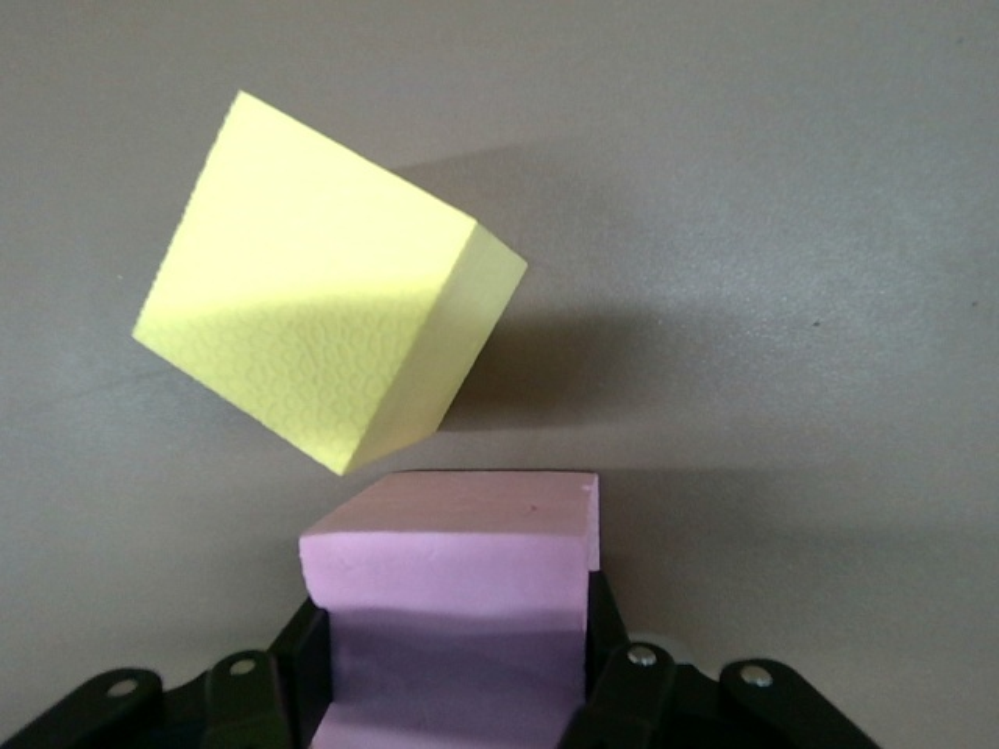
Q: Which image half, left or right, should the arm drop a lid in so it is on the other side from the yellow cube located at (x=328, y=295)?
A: right
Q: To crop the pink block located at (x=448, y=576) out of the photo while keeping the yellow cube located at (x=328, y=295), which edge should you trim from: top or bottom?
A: bottom
